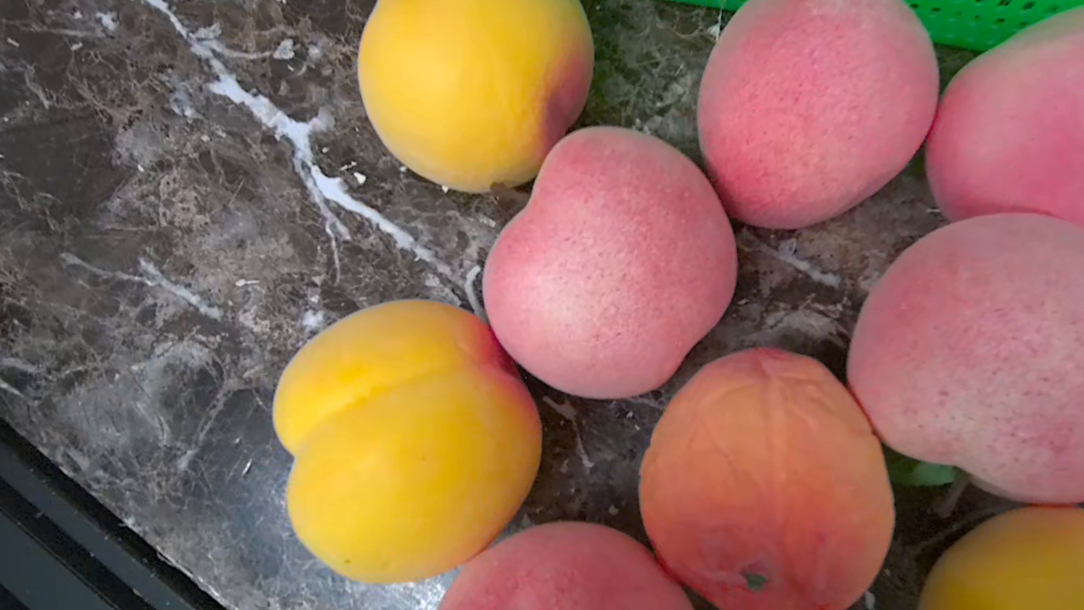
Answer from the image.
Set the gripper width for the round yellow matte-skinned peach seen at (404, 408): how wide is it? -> 7.0 cm.
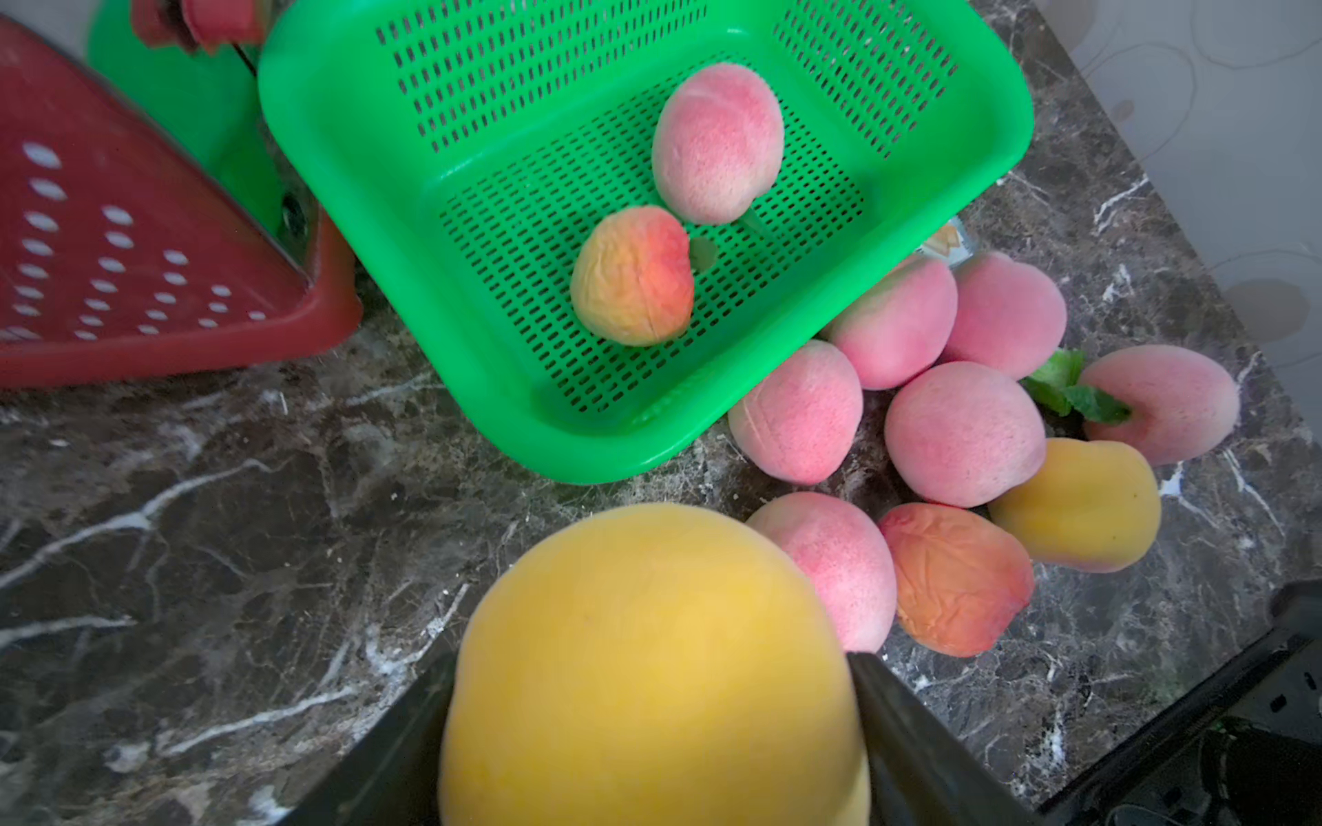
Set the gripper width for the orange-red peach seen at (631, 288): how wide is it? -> 6.8 cm.
